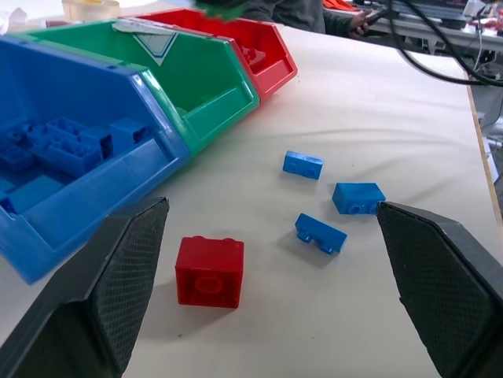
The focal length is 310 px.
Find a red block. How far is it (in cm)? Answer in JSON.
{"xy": [209, 272], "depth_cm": 14.2}
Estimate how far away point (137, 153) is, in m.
0.186
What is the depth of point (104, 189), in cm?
16.5
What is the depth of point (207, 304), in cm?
15.7
